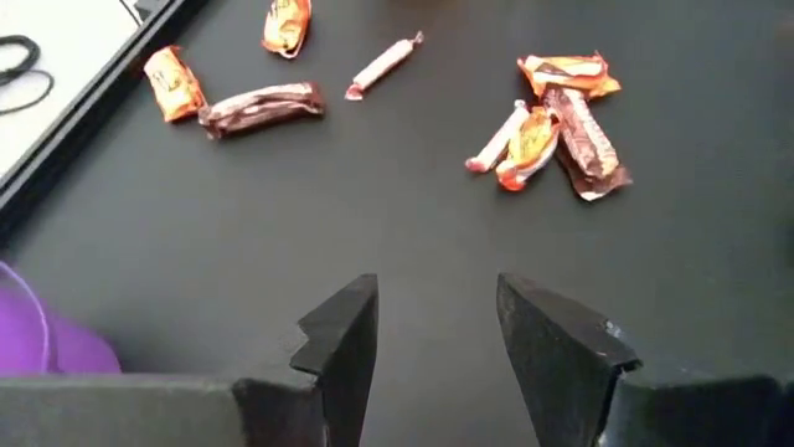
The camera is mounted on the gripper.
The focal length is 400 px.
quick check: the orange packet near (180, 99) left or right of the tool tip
Left.
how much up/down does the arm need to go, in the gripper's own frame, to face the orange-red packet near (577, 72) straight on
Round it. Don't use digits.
Six centimetres up.
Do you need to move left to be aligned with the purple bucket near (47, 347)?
Yes.
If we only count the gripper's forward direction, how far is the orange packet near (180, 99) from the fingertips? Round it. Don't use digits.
Twenty-five centimetres.
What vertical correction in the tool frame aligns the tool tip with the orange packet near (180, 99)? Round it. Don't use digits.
Four centimetres up.
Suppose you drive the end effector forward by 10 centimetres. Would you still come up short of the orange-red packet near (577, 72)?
Yes.
